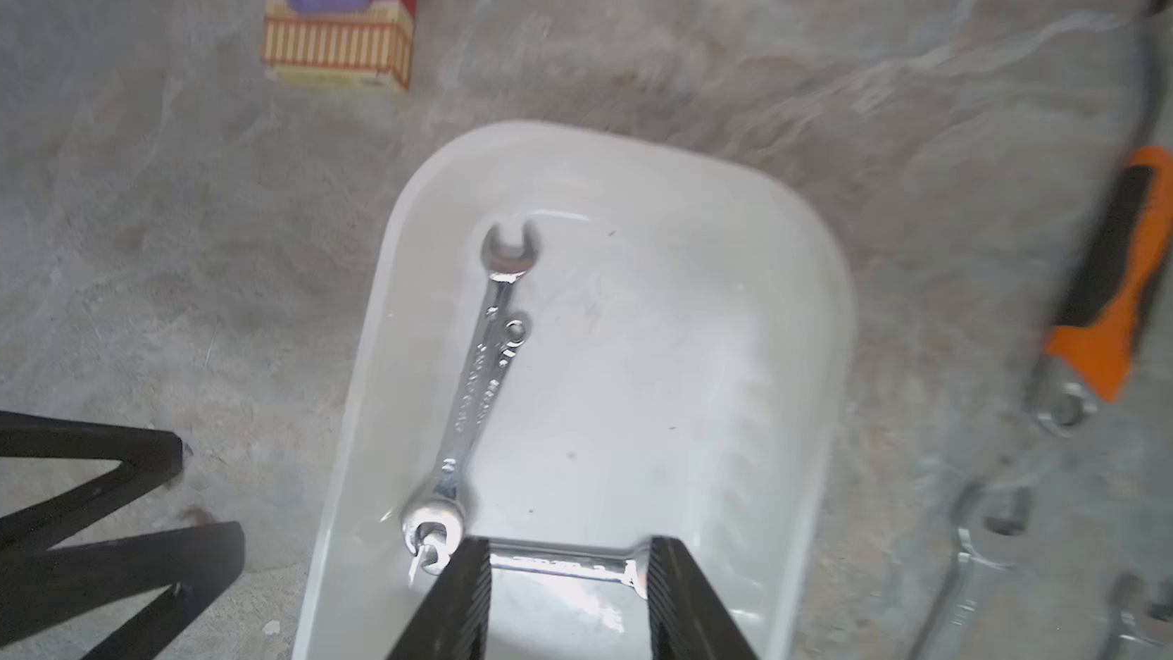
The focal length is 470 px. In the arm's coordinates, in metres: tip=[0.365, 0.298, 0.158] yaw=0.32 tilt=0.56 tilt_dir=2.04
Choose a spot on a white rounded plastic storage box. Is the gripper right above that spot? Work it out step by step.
White rounded plastic storage box: pixel (661, 424)
Spot straight below the gripper: (601, 418)
Gap right in the image ≈ 0.029 m
Gap up in the image ≈ -0.002 m
Image right, in the arm's axes = (cos(yaw), sin(yaw)) = (cos(0.32), sin(0.32)) = (0.949, 0.315)
Image up, in the arm's axes = (-sin(yaw), cos(yaw)) = (-0.315, 0.949)
Move = gap right × image right + gap up × image up = 0.029 × (0.949, 0.315) + (-0.002) × (-0.315, 0.949) = (0.028, 0.007) m
Goal = tip + move = (0.365, 0.298) + (0.028, 0.007) = (0.393, 0.305) m
Distance to move = √(0.028² + 0.007²) = 0.029 m
Lined up (within 0.02 m)? 0.029 ≥ 0.02, so no
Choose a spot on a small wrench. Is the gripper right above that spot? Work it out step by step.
Small wrench: pixel (436, 508)
Spot straight below the gripper: (601, 418)
Gap right in the image ≈ -0.080 m
Gap up in the image ≈ -0.043 m
Image right, in the arm's axes = (cos(yaw), sin(yaw)) = (cos(0.32), sin(0.32)) = (0.949, 0.315)
Image up, in the arm's axes = (-sin(yaw), cos(yaw)) = (-0.315, 0.949)
Move = gap right × image right + gap up × image up = -0.080 × (0.949, 0.315) + (-0.043) × (-0.315, 0.949) = (-0.062, -0.066) m
Goal = tip + move = (0.365, 0.298) + (-0.062, -0.066) = (0.303, 0.232) m
Distance to move = √((-0.062)² + (-0.066)²) = 0.091 m
Lined up (within 0.02 m)? 0.091 ≥ 0.02, so no
